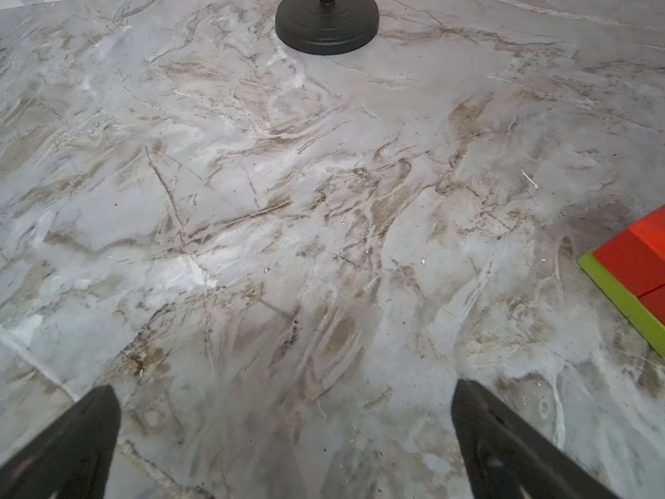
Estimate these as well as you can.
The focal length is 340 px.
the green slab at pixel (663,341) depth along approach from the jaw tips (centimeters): 7.1
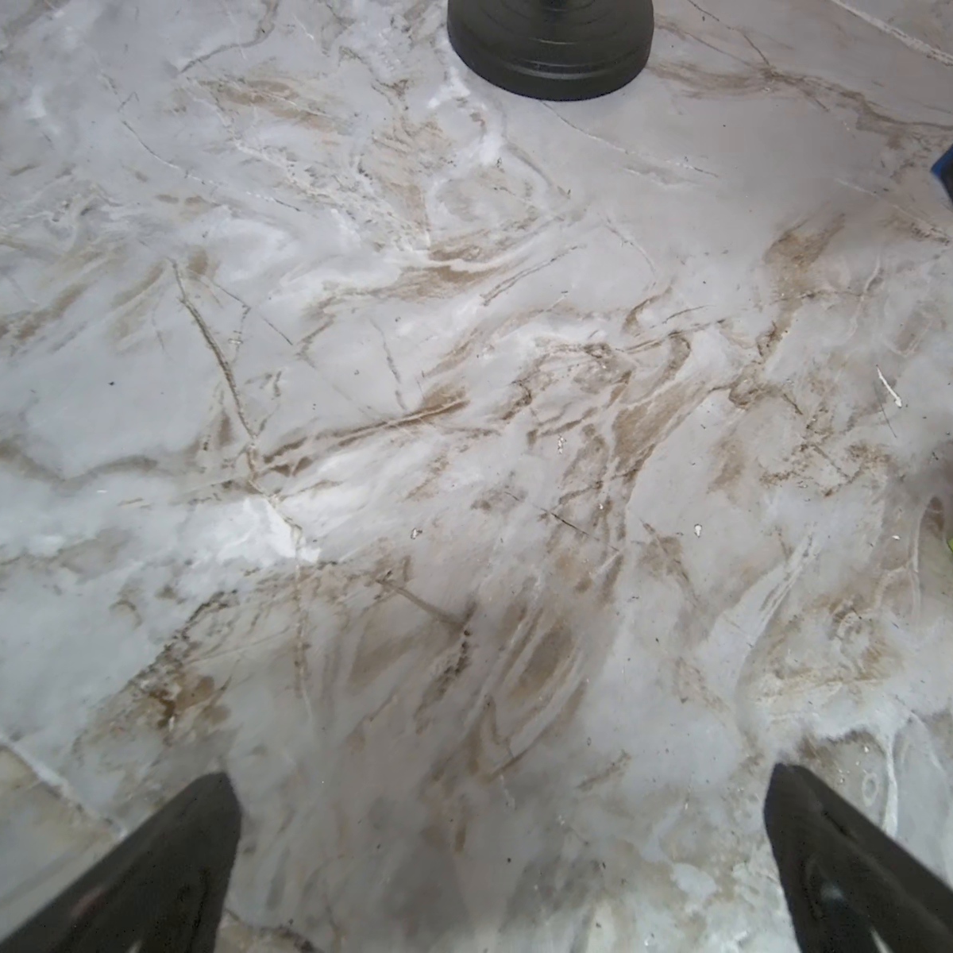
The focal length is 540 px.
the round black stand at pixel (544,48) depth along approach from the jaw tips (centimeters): 28.3
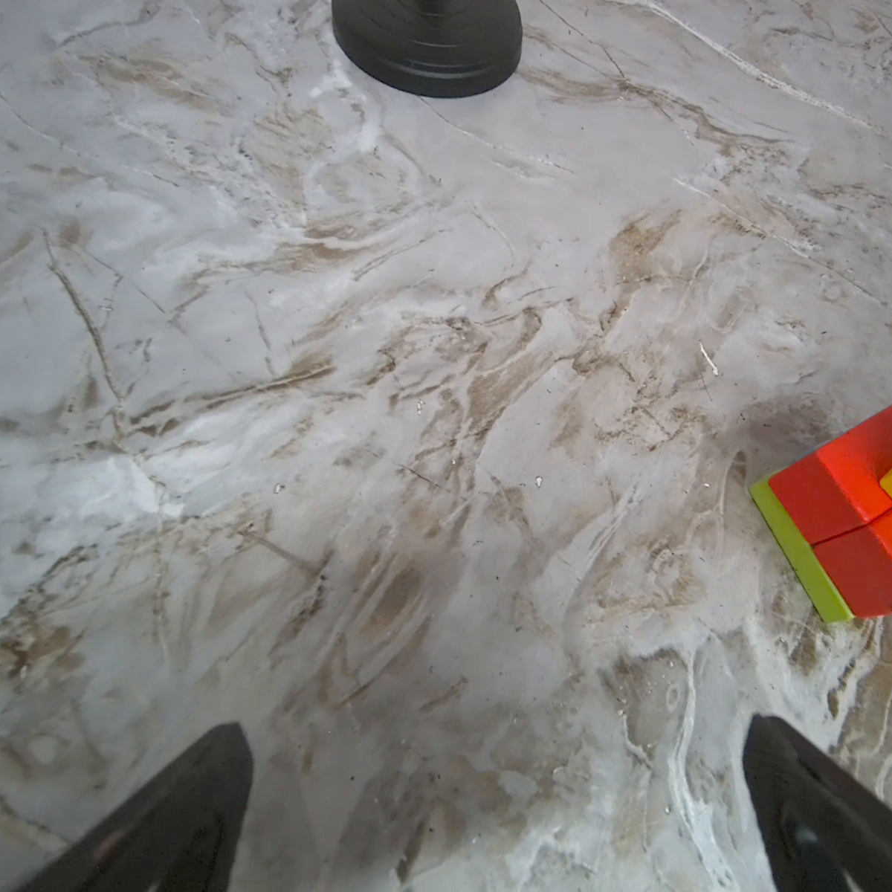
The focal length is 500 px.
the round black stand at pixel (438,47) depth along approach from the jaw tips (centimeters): 29.5
